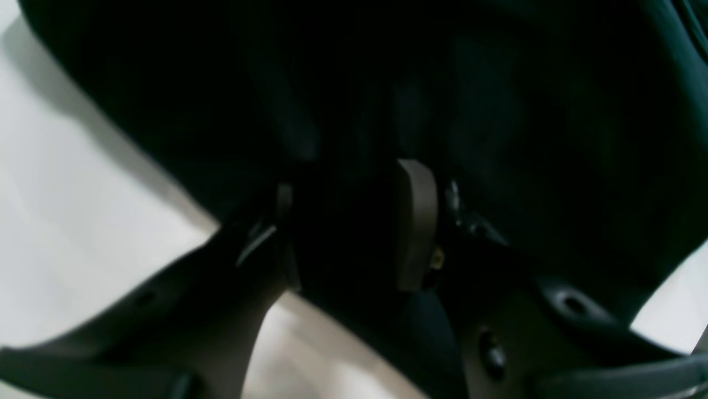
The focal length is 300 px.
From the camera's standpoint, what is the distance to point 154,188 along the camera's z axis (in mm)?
148

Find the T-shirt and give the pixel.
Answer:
(498,111)

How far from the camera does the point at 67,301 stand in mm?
139

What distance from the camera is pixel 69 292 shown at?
0.139 meters
